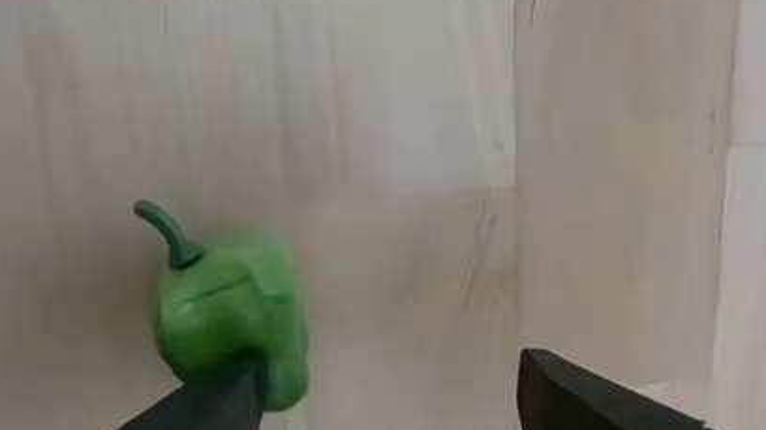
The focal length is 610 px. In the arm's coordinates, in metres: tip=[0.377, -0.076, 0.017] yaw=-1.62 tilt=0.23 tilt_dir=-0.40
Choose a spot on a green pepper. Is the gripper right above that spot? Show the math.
Green pepper: at (229, 320)
Where the gripper would land: (361, 358)
Gap right in the image ≈ -0.026 m
Gap up in the image ≈ 0.014 m
Image right, in the arm's axes = (cos(yaw), sin(yaw)) = (cos(-1.62), sin(-1.62)) = (-0.049, -0.999)
Image up, in the arm's axes = (-sin(yaw), cos(yaw)) = (0.999, -0.049)
Move = gap right × image right + gap up × image up = -0.026 × (-0.049, -0.999) + 0.014 × (0.999, -0.049) = (0.015, 0.025) m
Target = tip + move = (0.377, -0.076) + (0.015, 0.025) = (0.392, -0.051) m
Length of the move = √(0.015² + 0.025²) = 0.029 m
Lined up (within 0.02 m)? 0.029 ≥ 0.02, so no
